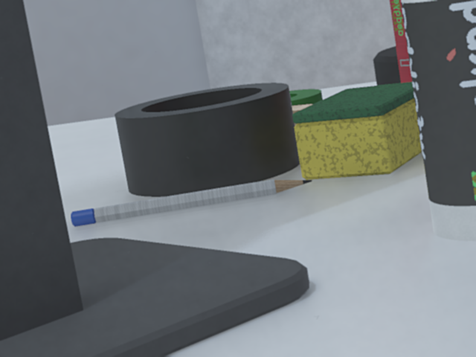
**Question:** Does the sponge at (x=358, y=132) lie beyond 30 cm of the camera? True or false?
**Answer:** True.

**Question:** Say the depth of the pencil at (x=182, y=201).
**Answer:** 68.7 cm.

**Question:** How far away does the spot at pixel (x=396, y=323) sit from the point where this was shot?
**Answer:** 43.4 cm.

**Question:** Calculate the distance from the sponge at (x=358, y=132) to the pencil at (x=182, y=201).
**Answer:** 10.5 cm.

**Question:** What distance separates the spot at pixel (x=182, y=290) from the camera?
**Answer:** 48.5 cm.

**Question:** Can you tell if the spot at pixel (x=450, y=44) is more than 60 cm away from the camera? True or false?
**Answer:** False.

**Question:** Need depth of the spot at pixel (x=290, y=136) from the camera.
**Answer:** 75.7 cm.

**Question:** Please give distance of the spot at pixel (x=318, y=66) from the spot at pixel (x=182, y=290).
**Answer:** 425.2 cm.

